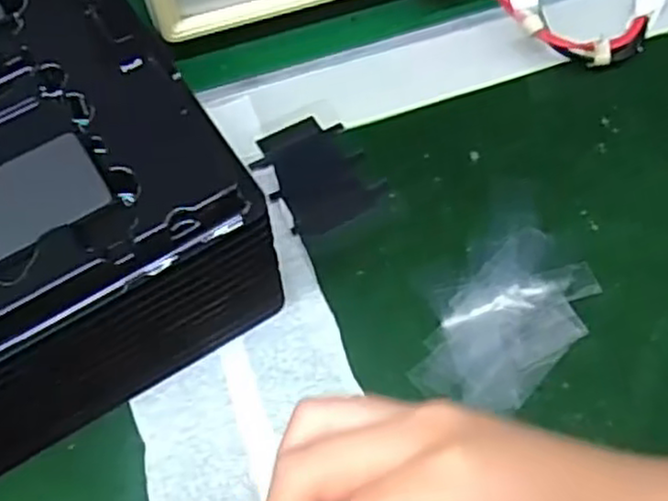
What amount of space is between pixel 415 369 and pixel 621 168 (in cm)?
14.1

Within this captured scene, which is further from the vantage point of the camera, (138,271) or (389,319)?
(389,319)

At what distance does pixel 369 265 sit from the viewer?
1.057 feet

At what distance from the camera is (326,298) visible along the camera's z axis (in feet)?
1.031

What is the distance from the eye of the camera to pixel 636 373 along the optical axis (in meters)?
0.296

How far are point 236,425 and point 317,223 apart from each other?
0.322ft

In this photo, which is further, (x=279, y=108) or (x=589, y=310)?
(x=279, y=108)

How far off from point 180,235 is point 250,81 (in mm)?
166

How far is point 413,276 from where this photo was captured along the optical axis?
31.9 centimetres

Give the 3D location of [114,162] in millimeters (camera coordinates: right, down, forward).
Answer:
(-74, -30, 244)

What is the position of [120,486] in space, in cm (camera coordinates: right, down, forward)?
(-8.1, 9.0, 27.6)

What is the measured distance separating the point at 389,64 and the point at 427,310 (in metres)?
0.139

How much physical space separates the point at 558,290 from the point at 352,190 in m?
0.103

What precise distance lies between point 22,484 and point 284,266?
135mm

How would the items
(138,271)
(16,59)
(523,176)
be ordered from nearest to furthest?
(138,271) < (16,59) < (523,176)

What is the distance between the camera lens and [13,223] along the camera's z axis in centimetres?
23.9

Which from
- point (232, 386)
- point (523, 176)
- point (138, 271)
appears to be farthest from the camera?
point (523, 176)

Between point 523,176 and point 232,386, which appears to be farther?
point 523,176

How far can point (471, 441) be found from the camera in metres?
0.191

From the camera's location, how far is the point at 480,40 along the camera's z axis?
0.376 m

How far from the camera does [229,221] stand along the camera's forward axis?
243mm

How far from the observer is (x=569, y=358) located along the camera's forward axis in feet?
0.982

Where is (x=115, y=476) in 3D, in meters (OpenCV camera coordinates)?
(-0.084, 0.087, 0.278)
